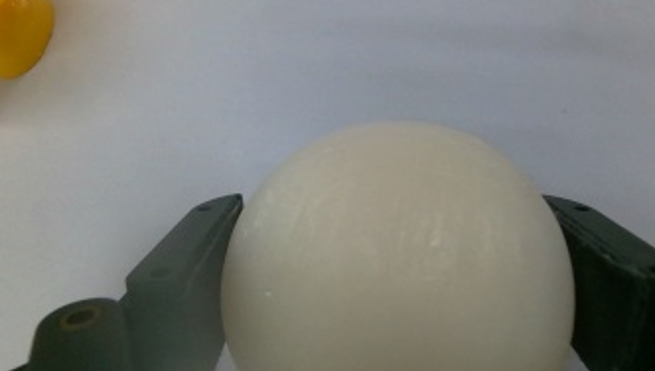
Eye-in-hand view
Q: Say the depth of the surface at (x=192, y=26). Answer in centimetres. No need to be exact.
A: 18 centimetres.
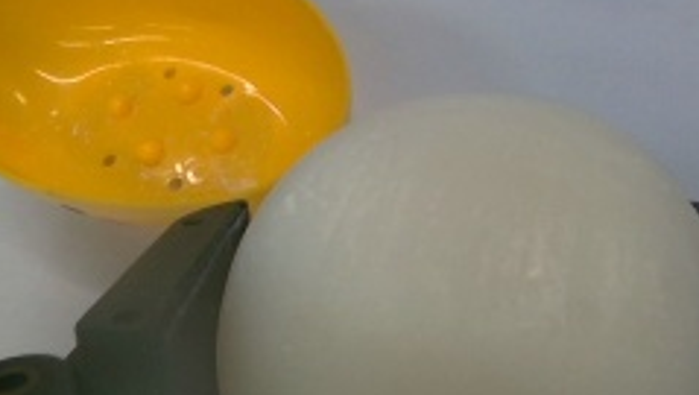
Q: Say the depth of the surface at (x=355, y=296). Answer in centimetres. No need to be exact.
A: 7 centimetres.
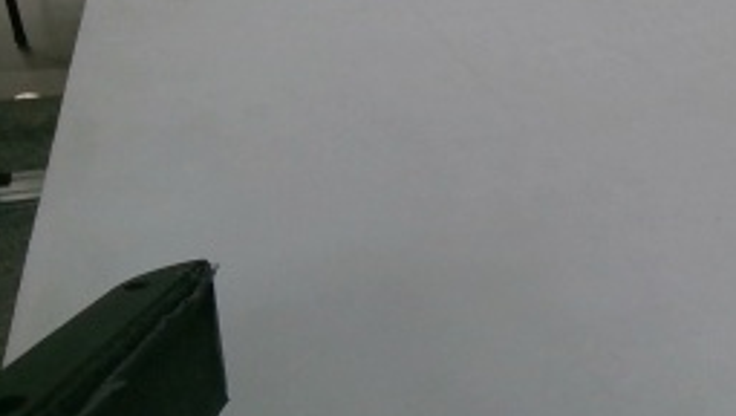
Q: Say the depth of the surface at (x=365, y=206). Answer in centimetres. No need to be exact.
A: 19 centimetres.
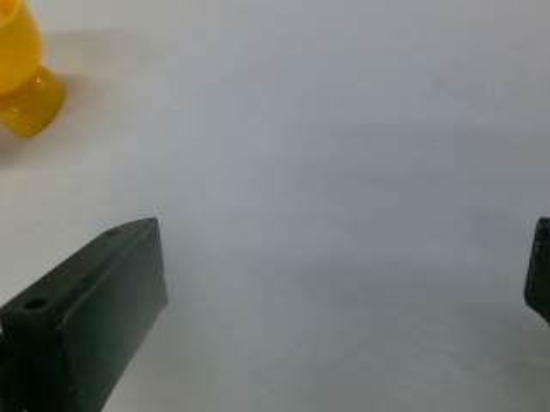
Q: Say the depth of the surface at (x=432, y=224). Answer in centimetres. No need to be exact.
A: 13 centimetres.
